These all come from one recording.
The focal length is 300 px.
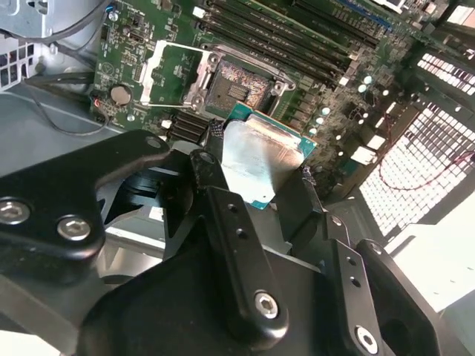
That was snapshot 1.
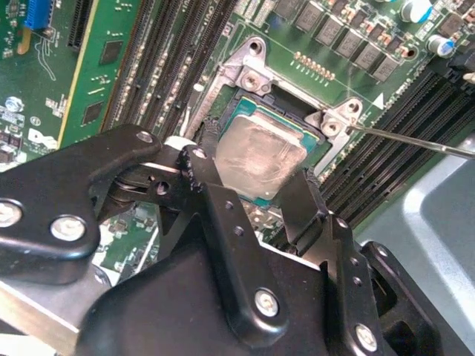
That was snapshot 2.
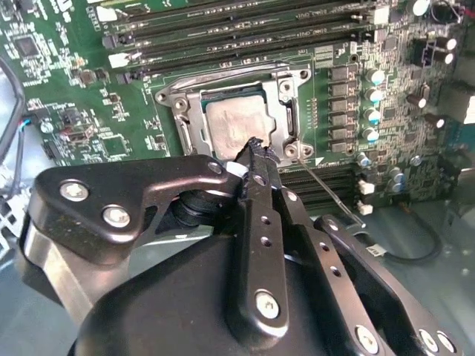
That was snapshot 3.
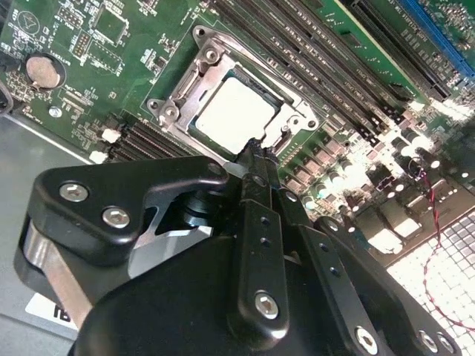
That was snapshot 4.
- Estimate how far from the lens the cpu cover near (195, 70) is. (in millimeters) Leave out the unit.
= 182
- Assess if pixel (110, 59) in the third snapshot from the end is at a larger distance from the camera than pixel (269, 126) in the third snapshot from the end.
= No
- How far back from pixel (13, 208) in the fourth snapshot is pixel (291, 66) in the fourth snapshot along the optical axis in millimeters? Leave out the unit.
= 26
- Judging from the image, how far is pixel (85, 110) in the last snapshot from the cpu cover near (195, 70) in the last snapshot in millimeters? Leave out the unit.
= 83
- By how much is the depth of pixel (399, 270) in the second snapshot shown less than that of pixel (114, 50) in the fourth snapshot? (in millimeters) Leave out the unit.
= 77
